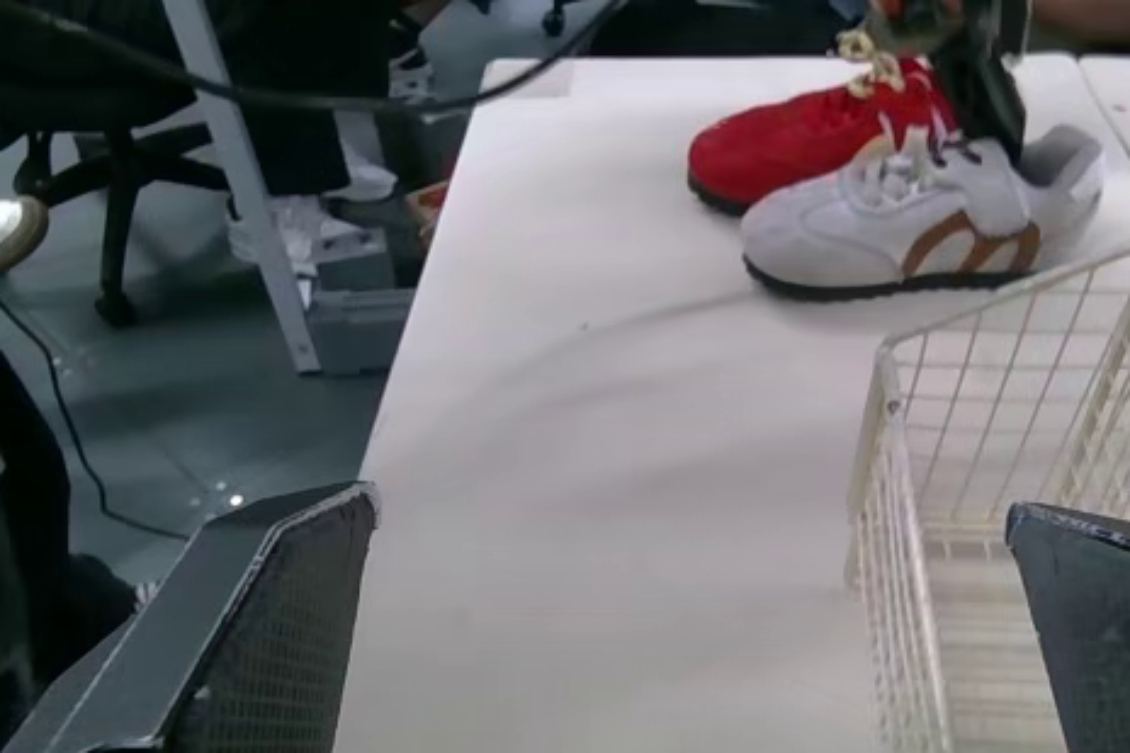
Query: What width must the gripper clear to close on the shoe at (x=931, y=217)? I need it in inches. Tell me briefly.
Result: The estimated width of the shoe at (x=931, y=217) is 2.6 in.
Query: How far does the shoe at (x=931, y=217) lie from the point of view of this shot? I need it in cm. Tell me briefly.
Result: The camera is separated from the shoe at (x=931, y=217) by 41.0 cm.
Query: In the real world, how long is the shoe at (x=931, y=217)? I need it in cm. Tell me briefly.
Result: The real-world length of the shoe at (x=931, y=217) comes to approximately 16.3 cm.
